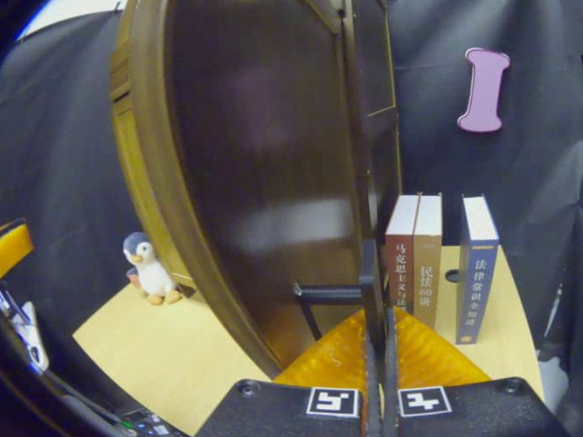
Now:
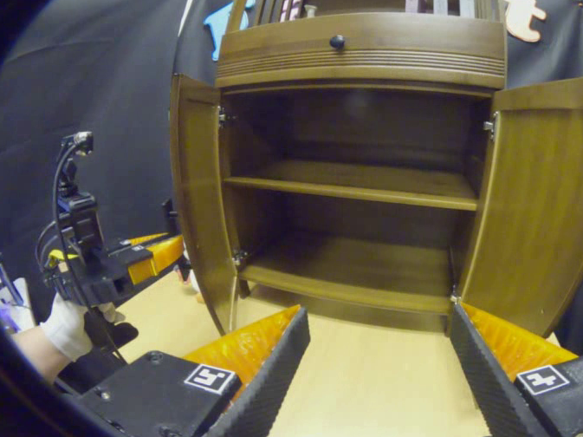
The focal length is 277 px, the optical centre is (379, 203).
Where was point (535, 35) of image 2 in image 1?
out of view
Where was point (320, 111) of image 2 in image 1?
hidden
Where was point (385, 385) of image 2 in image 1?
hidden
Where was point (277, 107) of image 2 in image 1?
hidden
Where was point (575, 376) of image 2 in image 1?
on the gripper
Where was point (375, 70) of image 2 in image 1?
hidden
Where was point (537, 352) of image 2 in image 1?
on the gripper
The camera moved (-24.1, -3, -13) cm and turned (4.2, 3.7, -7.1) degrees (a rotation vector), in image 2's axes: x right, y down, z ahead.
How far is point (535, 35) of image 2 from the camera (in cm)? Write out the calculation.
Same point in image 1: out of view, so can't triangulate
Depth by eye ~ 78.9 cm
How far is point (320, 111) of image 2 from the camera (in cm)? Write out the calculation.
Same point in image 1: hidden, so can't triangulate
Depth by eye ~ 80.9 cm
